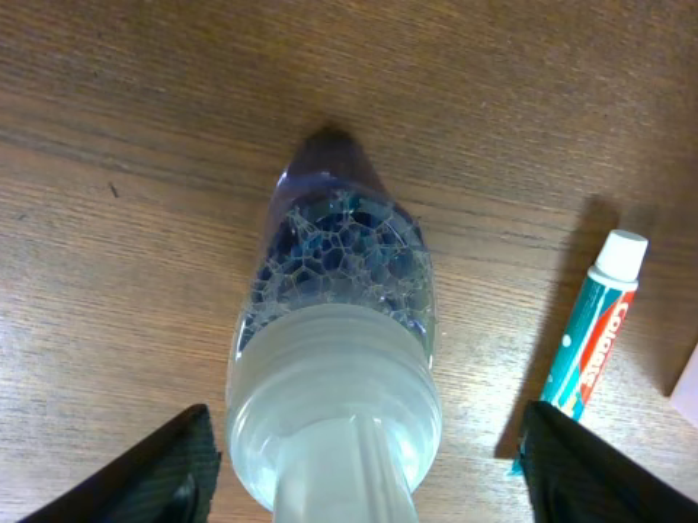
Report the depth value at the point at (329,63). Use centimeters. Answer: I'd say 17.9 cm.
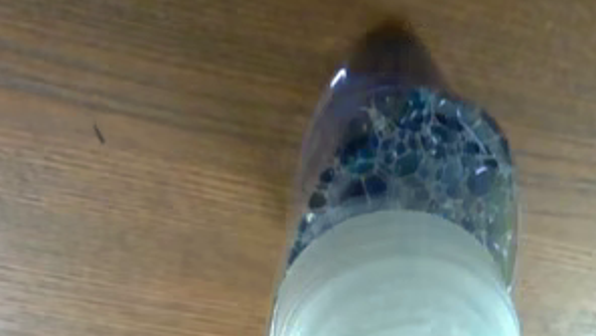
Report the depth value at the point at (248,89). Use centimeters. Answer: I'd say 22.0 cm.
